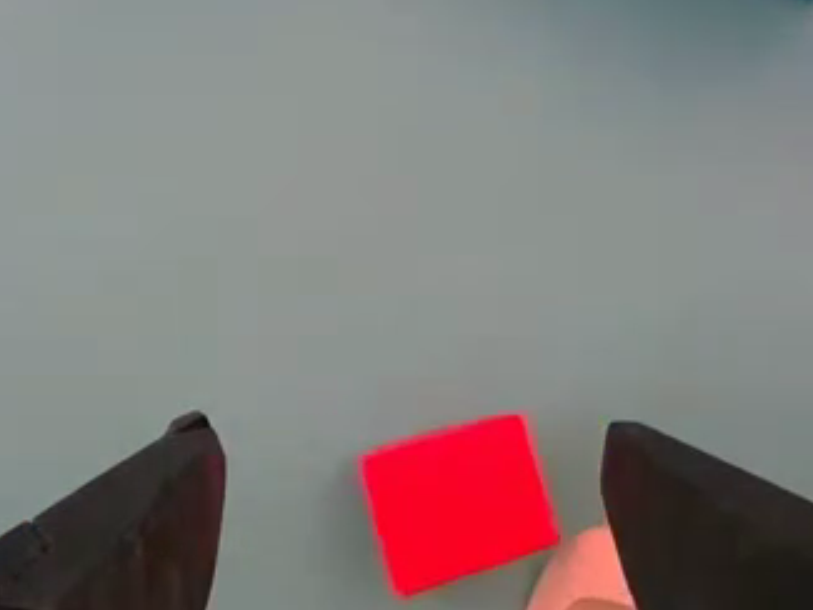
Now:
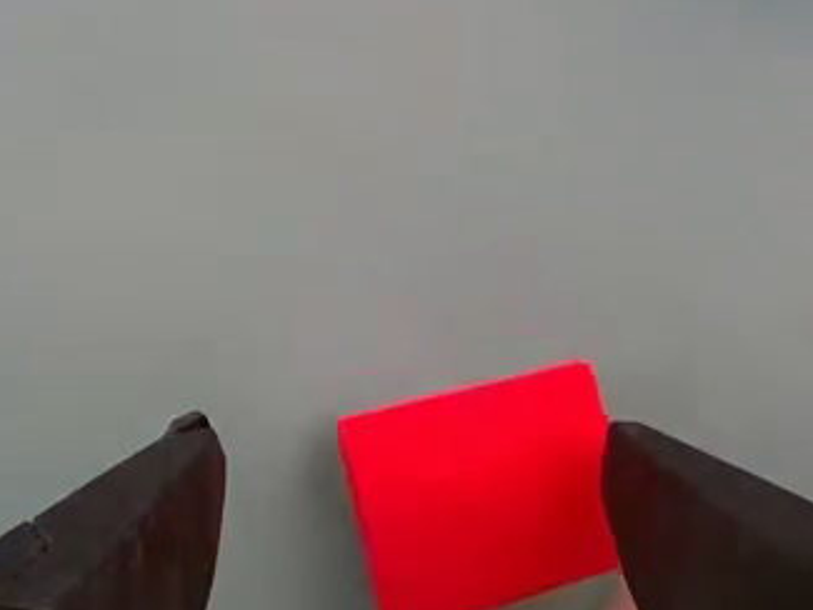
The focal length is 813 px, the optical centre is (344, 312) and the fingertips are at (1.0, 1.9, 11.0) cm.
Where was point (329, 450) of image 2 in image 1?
[347, 476]
